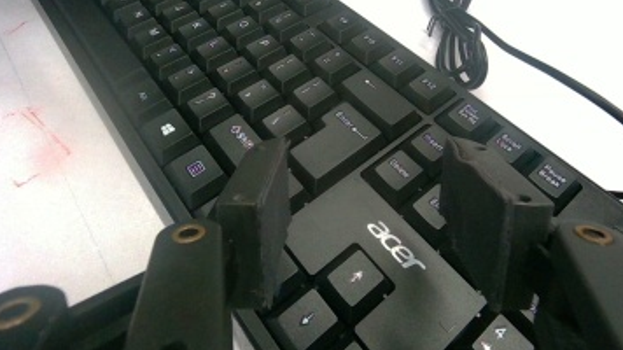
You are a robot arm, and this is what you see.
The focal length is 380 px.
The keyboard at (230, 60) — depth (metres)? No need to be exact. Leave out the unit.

0.18

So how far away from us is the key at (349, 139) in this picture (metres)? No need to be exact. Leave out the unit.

0.15

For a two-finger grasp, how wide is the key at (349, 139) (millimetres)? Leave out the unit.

20

